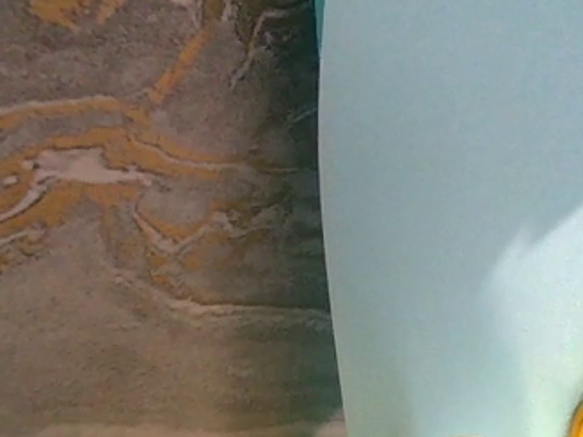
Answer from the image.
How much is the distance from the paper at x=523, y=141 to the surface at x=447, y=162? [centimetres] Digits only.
1.8
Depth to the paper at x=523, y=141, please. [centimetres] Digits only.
11.3
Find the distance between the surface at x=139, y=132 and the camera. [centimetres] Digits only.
7.6
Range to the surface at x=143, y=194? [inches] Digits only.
3.1
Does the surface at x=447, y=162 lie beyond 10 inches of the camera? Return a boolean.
false
